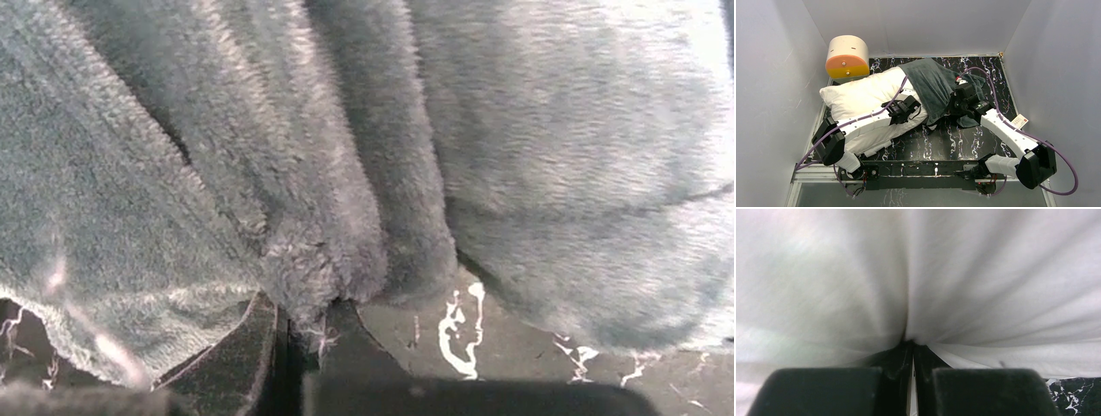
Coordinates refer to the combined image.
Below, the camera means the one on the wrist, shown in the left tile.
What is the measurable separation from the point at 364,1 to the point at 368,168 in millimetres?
33

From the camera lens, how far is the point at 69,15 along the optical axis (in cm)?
9.8

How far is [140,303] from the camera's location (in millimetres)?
139

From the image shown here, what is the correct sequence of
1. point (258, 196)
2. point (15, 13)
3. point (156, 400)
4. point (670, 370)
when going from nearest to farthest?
1. point (156, 400)
2. point (15, 13)
3. point (258, 196)
4. point (670, 370)

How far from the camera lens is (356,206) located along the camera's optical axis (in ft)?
0.398

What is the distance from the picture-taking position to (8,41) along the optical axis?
0.099 meters

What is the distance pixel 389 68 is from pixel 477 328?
189 millimetres

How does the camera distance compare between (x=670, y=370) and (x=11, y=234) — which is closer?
(x=11, y=234)

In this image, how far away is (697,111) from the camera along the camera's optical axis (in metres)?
0.110

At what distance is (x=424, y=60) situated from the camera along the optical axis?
4.22 inches

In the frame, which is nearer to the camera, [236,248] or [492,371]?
[236,248]

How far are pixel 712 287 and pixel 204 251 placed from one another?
0.109 m

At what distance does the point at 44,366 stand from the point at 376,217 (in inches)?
12.76

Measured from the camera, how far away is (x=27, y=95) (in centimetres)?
10.6

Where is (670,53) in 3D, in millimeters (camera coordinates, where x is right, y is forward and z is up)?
(52, 104, 26)

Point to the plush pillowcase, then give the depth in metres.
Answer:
(522, 93), 0.108 metres

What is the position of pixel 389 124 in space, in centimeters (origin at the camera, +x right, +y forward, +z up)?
(0.4, 11.3, 1.6)

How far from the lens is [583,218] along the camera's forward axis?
0.122 m
